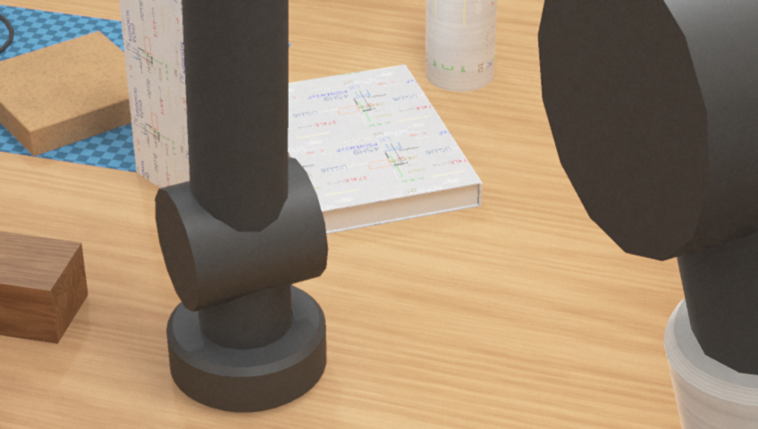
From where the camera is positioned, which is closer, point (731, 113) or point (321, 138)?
point (731, 113)

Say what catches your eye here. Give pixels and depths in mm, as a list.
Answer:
- book [376,149]: 1234 mm

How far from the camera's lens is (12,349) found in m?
1.08

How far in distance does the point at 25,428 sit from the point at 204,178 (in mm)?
195

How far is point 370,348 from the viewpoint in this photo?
3.550 feet

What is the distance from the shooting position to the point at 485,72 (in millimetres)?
1339

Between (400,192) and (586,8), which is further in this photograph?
(400,192)

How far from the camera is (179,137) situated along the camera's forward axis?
1.18 meters

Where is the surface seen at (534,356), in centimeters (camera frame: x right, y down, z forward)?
(9.6, 8.8, 107.5)

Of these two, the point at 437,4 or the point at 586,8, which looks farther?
the point at 437,4

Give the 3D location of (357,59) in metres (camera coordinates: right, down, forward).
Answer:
(-0.017, -0.124, 1.382)

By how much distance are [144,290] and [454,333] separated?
20.6cm

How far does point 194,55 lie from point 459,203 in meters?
0.34

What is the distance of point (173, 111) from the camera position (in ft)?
3.84

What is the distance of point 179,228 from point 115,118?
0.33 m

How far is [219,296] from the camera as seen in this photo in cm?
98.6

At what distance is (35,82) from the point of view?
1.31m

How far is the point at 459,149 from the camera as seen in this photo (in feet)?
4.05
